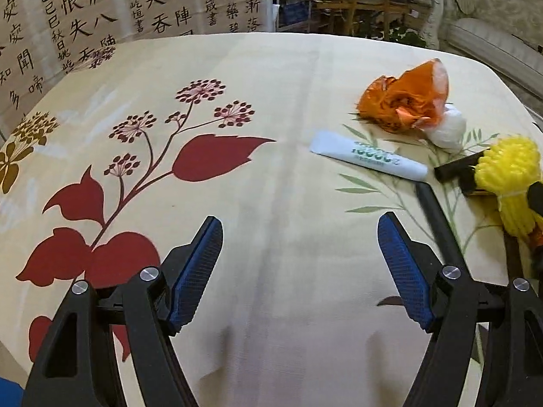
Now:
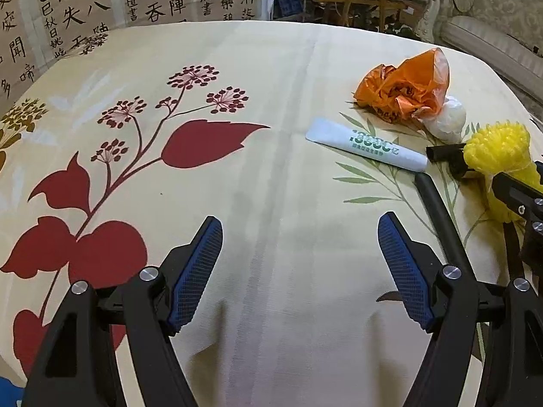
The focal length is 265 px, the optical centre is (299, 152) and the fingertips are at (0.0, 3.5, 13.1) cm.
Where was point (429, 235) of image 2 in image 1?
[428, 240]
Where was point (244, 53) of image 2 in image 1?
[249, 66]
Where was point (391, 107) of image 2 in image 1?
[392, 118]
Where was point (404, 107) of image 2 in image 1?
[404, 118]
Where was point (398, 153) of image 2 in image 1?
[399, 163]
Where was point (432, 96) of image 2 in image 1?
[432, 106]
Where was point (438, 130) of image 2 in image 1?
[439, 139]
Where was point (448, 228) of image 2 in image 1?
[447, 235]
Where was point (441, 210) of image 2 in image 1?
[440, 217]
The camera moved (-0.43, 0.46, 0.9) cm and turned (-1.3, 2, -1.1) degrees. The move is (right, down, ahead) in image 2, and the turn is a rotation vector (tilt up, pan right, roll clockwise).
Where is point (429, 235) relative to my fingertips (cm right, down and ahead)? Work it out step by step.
Same point in image 1: (428, 240)
Lens distortion: large, but it mostly cancels out here
With the camera's turn undone = (428, 240) rotated by (1.3, -2, 1.1) degrees = (414, 234)
Parallax in x = 414 − 429 = -15 px
Pixels from centre = 414 − 299 = 115 px
Depth = (focal length × move right − pixels from centre × move ahead) / parallax = (265 × (-0.43) − 115 × 0.9) / (-15) = (-113.95 − 103.5) / (-15) = -217.45 / (-15) = 14.5 cm
Right of the camera ≈ 8.1 cm
Down from the camera ≈ 5.1 cm
From the fingertips = (right, down, depth) − fingertips = (8.1, 5.1, 14.5) − (0.0, 3.5, 13.1) = (8.1, 1.6, 1.4) cm
Would the fingertips close on that exact spot? no
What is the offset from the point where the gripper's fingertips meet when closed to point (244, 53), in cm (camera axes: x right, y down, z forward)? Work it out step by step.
Same point in image 1: (249, 66)
Lens distortion: small
With the camera's turn undone = (249, 66) rotated by (1.3, -2, 1.1) degrees = (241, 58)
Parallax in y = 58 − 53 = 5 px, too small to triangulate
Estimated depth ≈ 30.8 cm
Right of the camera ≈ -6.9 cm
Down from the camera ≈ -12.4 cm
From the fingertips = (right, down, depth) − fingertips = (-6.9, -12.4, 30.8) − (0.0, 3.5, 13.1) = (-6.9, -15.9, 17.7) cm
Would the fingertips close on that exact spot? no
